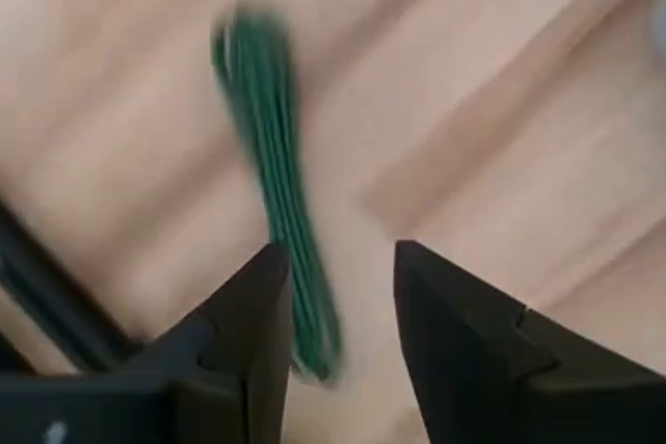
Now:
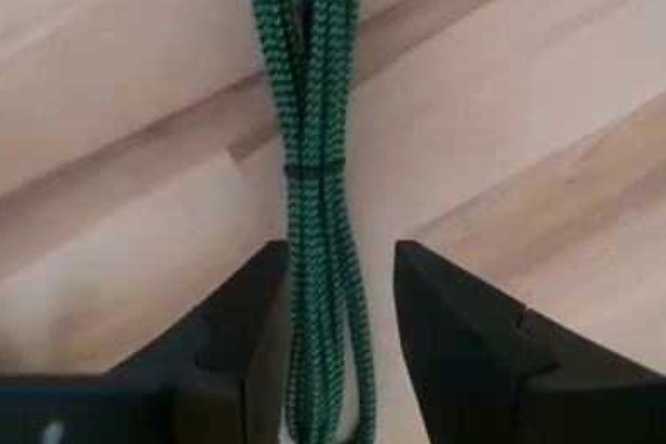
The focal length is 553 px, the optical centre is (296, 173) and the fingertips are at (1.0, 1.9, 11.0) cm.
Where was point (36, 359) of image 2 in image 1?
[158, 320]
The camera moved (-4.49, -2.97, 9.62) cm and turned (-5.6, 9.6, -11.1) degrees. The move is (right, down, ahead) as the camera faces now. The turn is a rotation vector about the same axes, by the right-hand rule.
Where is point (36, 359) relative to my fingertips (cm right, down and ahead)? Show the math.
Match in image 1: (158, 320)
Lens distortion: small
Corrected for the turn = (158, 320) rotated by (5.6, -9.6, 11.1) degrees = (36, 231)
Disparity in y = 231 − 359 = -128 px
Pixels from centre = 231 − 173 = 58 px
Depth = (focal length × move down − pixels from centre × move ahead) ÷ disparity = (553 × (-2.97) − 58 × 9.62) ÷ (-128) = (-1642.41 − 557.96) ÷ (-128) = -2200.37 ÷ (-128) = 17.2 cm
Right of the camera = (x − centre x) × depth ÷ focal length = (36 − 296) × 17.2 ÷ 553 = -8.1 cm
Down from the camera = (y − centre y) × depth ÷ focal length = (359 − 173) × 17.2 ÷ 553 = 5.8 cm
From the fingertips = (right, down, depth) − fingertips = (-8.1, 5.8, 17.2) − (1.0, 1.9, 11.0) = (-9.1, 3.9, 6.2) cm
Would closing now pinch that exact spot? no
